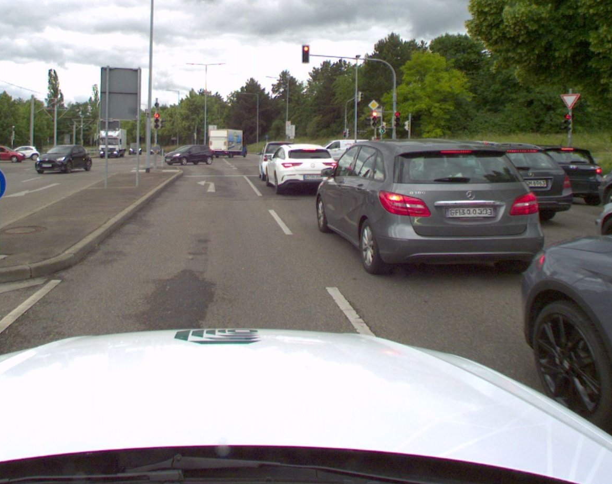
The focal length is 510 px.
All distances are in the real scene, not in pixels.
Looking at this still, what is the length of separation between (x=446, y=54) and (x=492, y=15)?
68692mm

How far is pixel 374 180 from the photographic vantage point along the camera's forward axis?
18.8 ft

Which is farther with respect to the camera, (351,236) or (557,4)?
(557,4)

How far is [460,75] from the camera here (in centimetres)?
6714

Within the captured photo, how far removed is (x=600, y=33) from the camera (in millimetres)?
14818

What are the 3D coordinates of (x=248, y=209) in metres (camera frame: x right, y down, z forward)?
(-1.35, -0.68, 11.30)

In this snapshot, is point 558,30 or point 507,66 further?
point 507,66

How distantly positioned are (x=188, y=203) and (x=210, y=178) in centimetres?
858

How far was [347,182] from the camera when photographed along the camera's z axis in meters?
7.02

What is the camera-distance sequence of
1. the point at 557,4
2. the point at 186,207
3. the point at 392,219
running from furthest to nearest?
1. the point at 557,4
2. the point at 186,207
3. the point at 392,219

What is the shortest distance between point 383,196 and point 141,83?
1157cm

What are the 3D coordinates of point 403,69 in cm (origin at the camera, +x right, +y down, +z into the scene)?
(1262, -2277, 6876)

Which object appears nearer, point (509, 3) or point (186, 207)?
point (186, 207)

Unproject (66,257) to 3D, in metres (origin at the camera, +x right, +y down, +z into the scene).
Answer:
(-2.91, 0.22, 5.91)

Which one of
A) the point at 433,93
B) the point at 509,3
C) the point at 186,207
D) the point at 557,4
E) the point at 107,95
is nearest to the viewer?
the point at 186,207

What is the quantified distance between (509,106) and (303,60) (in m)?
47.5

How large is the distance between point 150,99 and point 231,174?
5.18m

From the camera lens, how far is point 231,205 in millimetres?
11910

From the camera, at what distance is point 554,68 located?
54.4ft

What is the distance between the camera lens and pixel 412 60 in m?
66.8

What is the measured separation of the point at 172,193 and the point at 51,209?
188 inches

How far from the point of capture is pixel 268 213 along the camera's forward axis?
1076 cm

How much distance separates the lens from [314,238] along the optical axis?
819cm
